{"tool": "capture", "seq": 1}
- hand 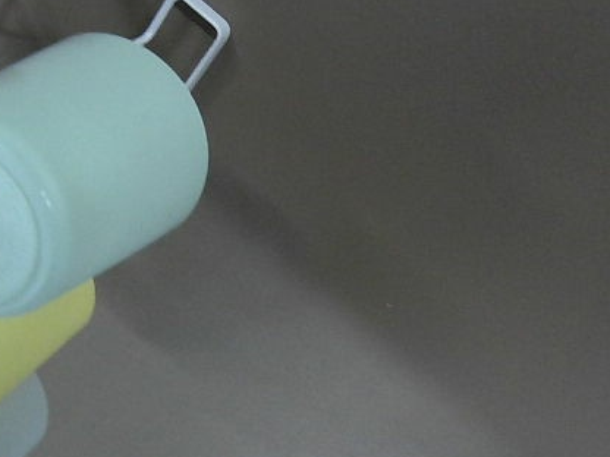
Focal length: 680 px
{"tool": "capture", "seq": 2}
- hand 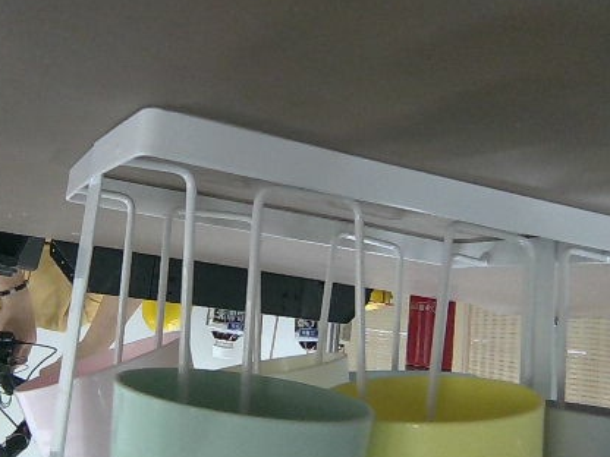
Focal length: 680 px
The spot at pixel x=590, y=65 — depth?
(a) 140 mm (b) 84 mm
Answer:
a
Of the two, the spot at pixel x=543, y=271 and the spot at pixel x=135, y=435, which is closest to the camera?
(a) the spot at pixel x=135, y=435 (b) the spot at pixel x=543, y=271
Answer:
a
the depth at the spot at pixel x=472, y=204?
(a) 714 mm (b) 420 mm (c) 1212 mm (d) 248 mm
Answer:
d
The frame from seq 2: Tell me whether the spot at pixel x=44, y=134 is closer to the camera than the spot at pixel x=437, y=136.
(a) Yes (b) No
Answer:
b
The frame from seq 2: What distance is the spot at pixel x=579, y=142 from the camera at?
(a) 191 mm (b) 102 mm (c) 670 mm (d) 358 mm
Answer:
a
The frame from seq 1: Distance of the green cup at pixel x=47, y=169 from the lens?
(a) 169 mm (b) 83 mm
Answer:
a
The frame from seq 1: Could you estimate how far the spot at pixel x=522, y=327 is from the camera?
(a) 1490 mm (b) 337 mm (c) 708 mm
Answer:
b
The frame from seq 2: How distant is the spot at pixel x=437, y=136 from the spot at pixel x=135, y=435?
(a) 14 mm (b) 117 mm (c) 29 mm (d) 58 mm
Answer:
b
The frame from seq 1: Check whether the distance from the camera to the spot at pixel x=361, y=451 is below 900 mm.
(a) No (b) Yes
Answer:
b
